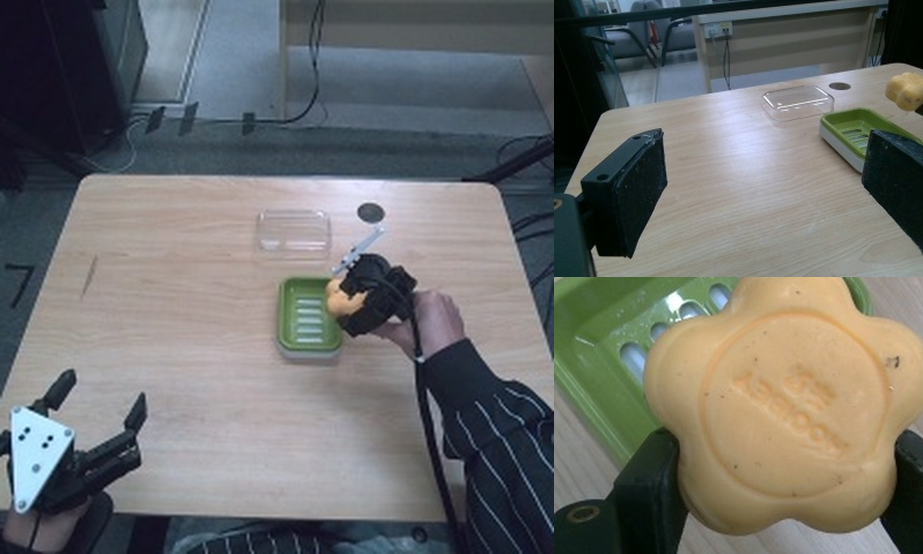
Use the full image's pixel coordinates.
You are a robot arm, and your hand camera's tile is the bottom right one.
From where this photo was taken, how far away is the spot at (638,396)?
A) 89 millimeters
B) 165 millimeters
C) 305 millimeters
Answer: B
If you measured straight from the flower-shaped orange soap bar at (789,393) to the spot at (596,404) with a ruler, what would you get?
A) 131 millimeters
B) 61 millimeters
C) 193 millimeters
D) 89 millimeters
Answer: D
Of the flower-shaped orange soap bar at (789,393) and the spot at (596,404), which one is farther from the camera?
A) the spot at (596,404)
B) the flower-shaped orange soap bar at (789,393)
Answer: A
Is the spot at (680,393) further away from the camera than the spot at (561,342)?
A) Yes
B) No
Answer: B
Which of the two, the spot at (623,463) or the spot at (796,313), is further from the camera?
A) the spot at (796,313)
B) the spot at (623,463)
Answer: B
